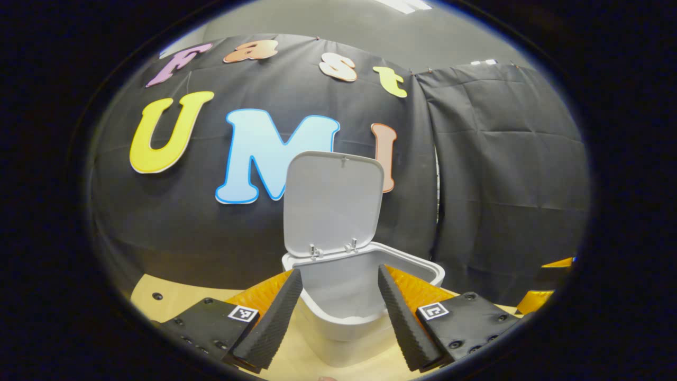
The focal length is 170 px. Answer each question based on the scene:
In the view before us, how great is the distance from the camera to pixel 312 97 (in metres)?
0.573

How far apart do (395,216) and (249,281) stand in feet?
2.451

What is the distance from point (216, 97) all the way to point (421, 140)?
108.2 centimetres

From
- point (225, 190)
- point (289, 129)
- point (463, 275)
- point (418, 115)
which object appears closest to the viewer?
point (225, 190)

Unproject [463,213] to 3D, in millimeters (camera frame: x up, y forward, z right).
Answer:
(-113, 727, 691)

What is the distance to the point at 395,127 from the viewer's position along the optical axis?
81.2cm

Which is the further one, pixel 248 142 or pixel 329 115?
pixel 329 115

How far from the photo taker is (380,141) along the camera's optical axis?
729 mm

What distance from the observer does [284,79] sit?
507mm

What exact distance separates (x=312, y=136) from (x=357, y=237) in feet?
1.401

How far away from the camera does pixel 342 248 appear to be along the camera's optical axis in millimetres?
350

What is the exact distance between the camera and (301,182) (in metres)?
0.291

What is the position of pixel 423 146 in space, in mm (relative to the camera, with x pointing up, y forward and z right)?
(333, 891, 531)

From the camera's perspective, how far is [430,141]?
35.15 inches

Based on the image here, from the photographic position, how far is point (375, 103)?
734 millimetres

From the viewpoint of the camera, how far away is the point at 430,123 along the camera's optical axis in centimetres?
93.2

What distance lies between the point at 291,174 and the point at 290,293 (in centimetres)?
22.0

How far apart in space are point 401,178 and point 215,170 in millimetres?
832

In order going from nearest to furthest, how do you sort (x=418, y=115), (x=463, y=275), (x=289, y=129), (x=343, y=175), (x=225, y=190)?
(x=343, y=175) → (x=225, y=190) → (x=289, y=129) → (x=463, y=275) → (x=418, y=115)

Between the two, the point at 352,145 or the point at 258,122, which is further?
the point at 352,145

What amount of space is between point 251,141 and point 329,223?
395 millimetres

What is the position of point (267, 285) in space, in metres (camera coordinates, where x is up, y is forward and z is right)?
(-0.077, 0.103, -0.052)
